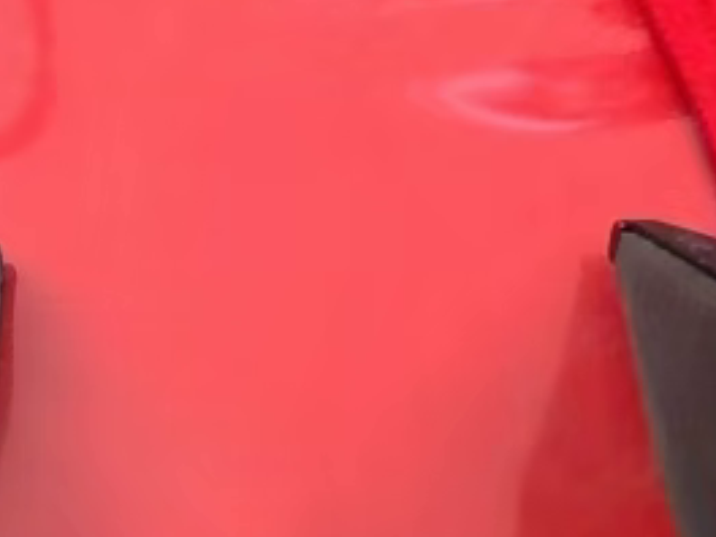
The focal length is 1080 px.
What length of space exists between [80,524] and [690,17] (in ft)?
0.336

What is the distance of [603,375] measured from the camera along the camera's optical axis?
0.129 meters

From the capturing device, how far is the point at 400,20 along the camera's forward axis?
5.78 inches

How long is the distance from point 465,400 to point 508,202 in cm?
2.7

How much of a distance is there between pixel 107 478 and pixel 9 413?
0.013 m

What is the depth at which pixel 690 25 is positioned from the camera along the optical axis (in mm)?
148

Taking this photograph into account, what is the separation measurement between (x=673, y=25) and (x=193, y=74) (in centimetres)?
6.4

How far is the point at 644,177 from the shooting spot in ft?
0.459

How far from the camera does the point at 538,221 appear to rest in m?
0.136

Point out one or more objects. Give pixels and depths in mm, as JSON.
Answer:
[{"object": "ping-pong paddle", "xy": [174, 123], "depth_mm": 136}]

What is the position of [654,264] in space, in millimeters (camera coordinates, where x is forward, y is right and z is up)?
(116, 31, 1)

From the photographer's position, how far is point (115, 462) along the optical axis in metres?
0.117

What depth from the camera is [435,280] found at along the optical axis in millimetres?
132

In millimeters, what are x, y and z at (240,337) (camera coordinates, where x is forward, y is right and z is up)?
(126, -14, -8)

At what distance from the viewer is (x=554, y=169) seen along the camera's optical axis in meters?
0.139
